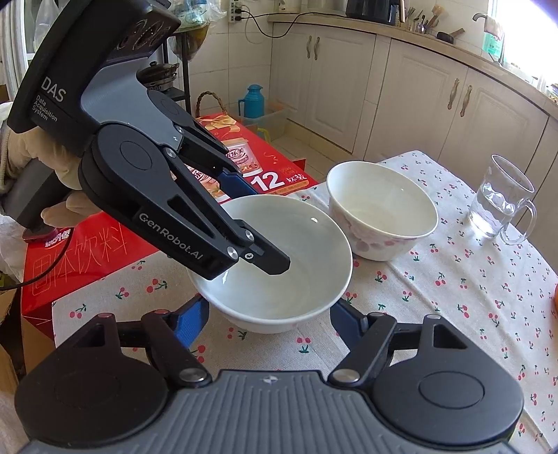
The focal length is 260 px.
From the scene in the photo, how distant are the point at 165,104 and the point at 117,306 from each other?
0.528 feet

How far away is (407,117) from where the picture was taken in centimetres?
95.1

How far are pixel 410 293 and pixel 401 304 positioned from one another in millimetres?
17

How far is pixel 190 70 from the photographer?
1.22 metres

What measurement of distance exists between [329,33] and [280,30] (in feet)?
1.28

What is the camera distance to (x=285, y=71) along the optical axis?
1404 mm

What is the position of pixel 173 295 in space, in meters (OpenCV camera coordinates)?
(-0.077, 0.044, 0.195)

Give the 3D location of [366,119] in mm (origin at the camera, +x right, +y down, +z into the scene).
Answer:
(481, -603, 1140)

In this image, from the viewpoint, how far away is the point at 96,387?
0.141ft

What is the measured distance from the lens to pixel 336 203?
0.20 meters

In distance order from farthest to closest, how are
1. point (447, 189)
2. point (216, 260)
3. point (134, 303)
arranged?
point (447, 189), point (134, 303), point (216, 260)

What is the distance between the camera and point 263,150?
16.25 inches

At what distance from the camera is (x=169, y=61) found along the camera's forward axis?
1.11m

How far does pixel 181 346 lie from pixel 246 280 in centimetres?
10.9

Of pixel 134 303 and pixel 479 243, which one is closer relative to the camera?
pixel 134 303

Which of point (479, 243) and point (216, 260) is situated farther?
point (479, 243)

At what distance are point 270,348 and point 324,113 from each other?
4.768 ft

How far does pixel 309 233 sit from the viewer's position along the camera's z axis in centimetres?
18.4

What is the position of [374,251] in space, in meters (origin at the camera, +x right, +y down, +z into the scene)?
(0.087, 0.010, 0.205)

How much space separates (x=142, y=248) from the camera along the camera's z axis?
258 mm

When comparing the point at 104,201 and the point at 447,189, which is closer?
the point at 104,201

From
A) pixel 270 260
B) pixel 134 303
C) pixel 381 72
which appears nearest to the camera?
pixel 270 260

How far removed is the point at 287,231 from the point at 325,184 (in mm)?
139
